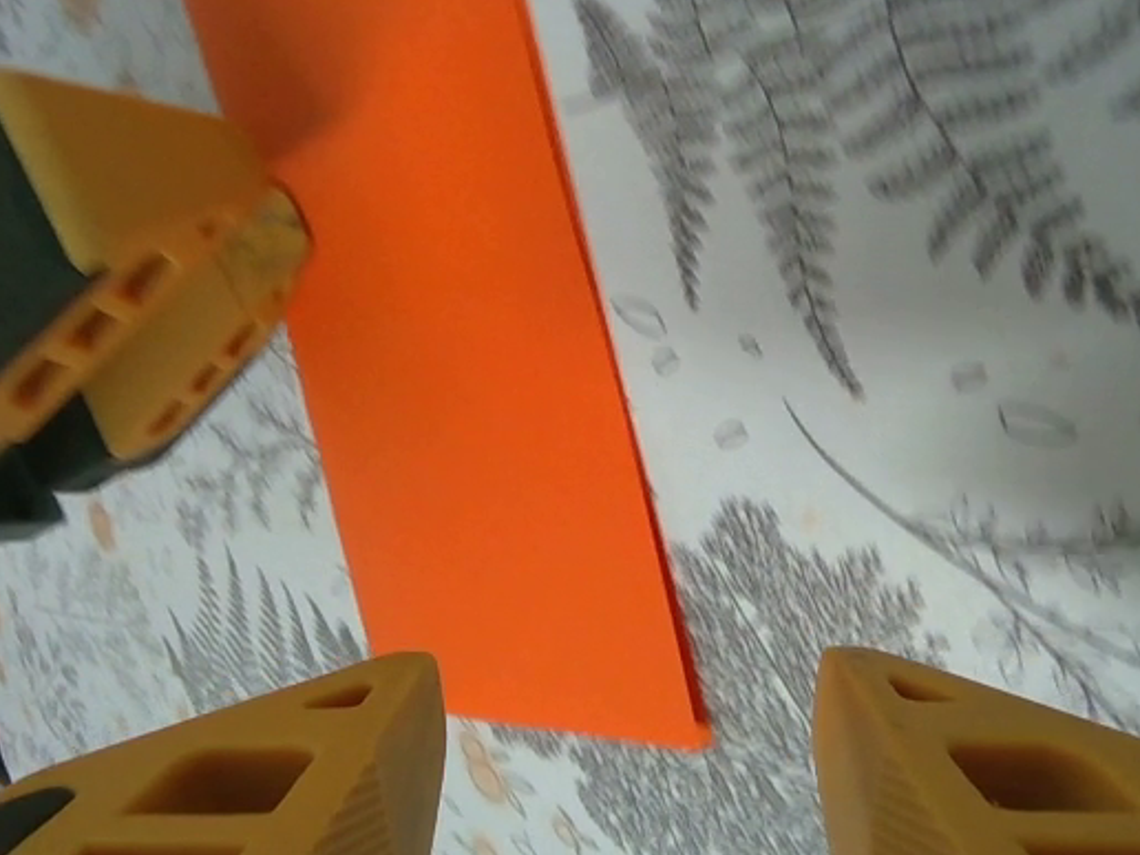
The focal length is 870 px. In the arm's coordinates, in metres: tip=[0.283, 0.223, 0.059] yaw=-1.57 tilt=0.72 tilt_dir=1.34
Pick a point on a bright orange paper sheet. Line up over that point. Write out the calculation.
Bright orange paper sheet: pixel (354, 1)
Going straight down, the gripper lands at: (830, 540)
Error right in the picture ≈ -0.100 m
Error up in the picture ≈ 0.079 m
Picture right, in the arm's axes = (cos(yaw), sin(yaw)) = (cos(-1.57), sin(-1.57)) = (0.001, -1.000)
Picture up, in the arm's axes = (-sin(yaw), cos(yaw)) = (1.000, 0.001)
Move = error right * picture right + error up * picture up = -0.100 * (0.001, -1.000) + 0.079 * (1.000, 0.001) = (0.079, 0.100) m
New position = tip + move = (0.283, 0.223) + (0.079, 0.100) = (0.362, 0.323) m
Distance to move = sqrt(0.079^2 + 0.100^2) = 0.127 m
Lined up to begin with (within 0.02 m)? 0.127 >= 0.02, so no
